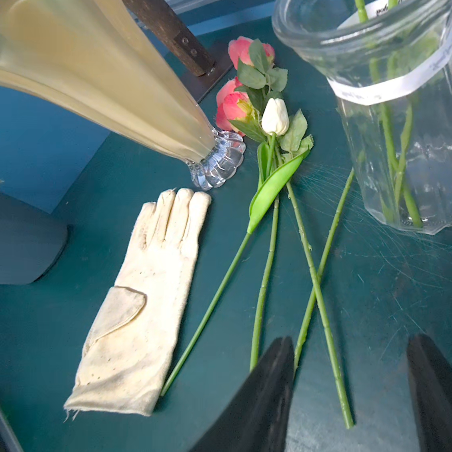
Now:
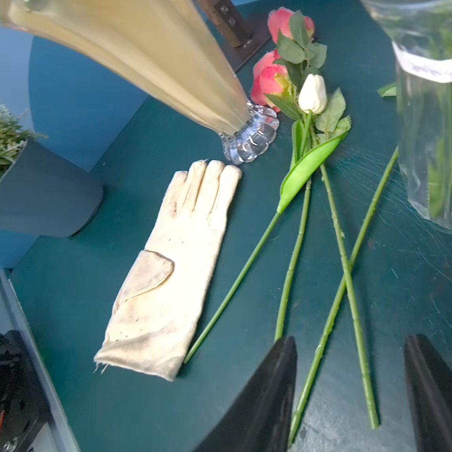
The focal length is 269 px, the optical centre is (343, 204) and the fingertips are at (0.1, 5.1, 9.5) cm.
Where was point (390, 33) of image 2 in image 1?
[320, 69]
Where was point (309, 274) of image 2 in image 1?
[281, 289]
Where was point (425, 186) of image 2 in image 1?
[379, 194]
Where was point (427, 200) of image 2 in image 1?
[382, 206]
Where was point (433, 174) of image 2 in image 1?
[382, 183]
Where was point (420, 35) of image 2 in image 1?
[342, 70]
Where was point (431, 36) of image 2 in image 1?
[351, 69]
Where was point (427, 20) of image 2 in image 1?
[346, 58]
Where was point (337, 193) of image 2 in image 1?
[304, 208]
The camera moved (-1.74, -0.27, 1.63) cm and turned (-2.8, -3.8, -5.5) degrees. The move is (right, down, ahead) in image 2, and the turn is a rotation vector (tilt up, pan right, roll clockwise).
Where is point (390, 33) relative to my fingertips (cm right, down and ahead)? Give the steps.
In image 1: (320, 69)
Lens distortion: small
With the camera's turn undone = (320, 69) rotated by (2.8, 3.8, 5.5) degrees = (351, 52)
Disparity in x = 351 − 390 = -39 px
Pixels from centre = 351 − 343 = 8 px
Depth = (focal length × move right − pixels from centre × move ahead) ÷ disparity = (269 × (-1.74) − 8 × 1.63) ÷ (-39) = (-468.06 − 13.04) ÷ (-39) = -481.1 ÷ (-39) = 12.3 cm
Right of the camera ≈ 2.1 cm
Down from the camera ≈ -7.3 cm
Offset = (right, down, depth) − fingertips = (2.1, -7.3, 12.3) − (0.1, 5.1, 9.5) = (2.0, -12.4, 2.8) cm
If I closed now, would that point be between the fingertips? no
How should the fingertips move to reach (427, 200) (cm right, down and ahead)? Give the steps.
In image 1: (382, 206)
Lens distortion: small
With the camera's turn undone = (382, 206) rotated by (2.8, 3.8, 5.5) degrees = (401, 197)
Disparity in x = 401 − 427 = -26 px
Pixels from centre = 401 − 343 = 58 px
Depth = (focal length × move right − pixels from centre × move ahead) ÷ disparity = (269 × (-1.74) − 58 × 1.63) ÷ (-26) = (-468.06 − 94.54) ÷ (-26) = -562.6 ÷ (-26) = 21.6 cm
Right of the camera = (x − centre x) × depth ÷ focal length = (427 − 343) × 21.6 ÷ 269 = 6.7 cm
Down from the camera = (y − centre y) × depth ÷ focal length = (200 − 204) × 21.6 ÷ 269 = -0.3 cm
Offset = (right, down, depth) − fingertips = (6.7, -0.3, 21.6) − (0.1, 5.1, 9.5) = (6.6, -5.4, 12.1) cm
If I closed now, would that point be between the fingertips? no
